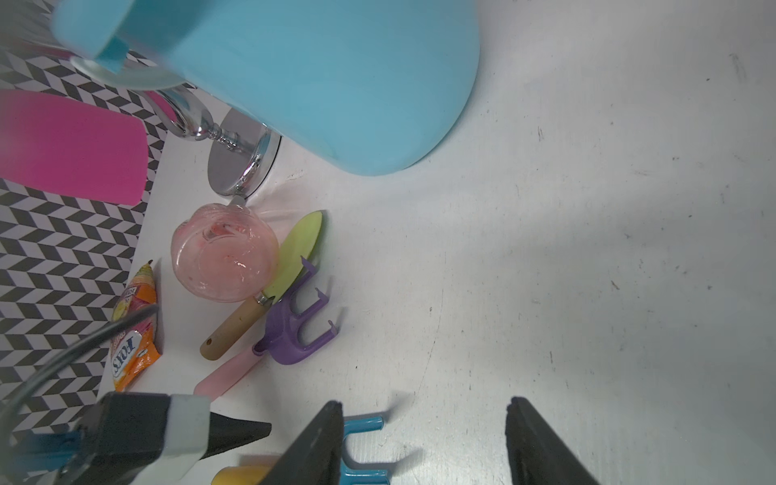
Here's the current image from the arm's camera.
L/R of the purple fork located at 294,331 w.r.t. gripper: Left
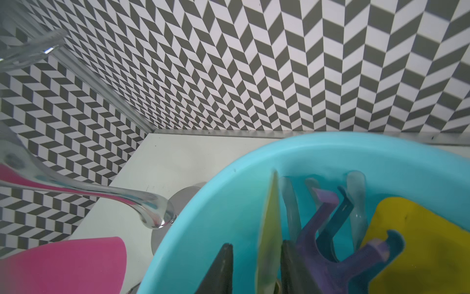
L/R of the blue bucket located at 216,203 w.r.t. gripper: Left
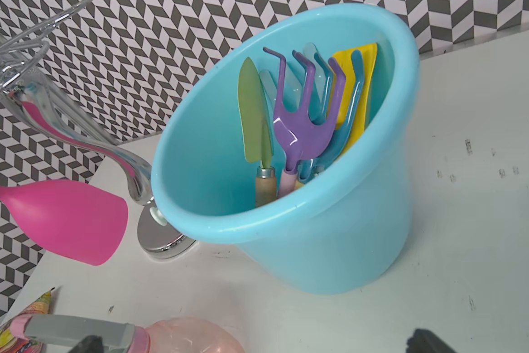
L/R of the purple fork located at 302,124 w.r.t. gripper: Right
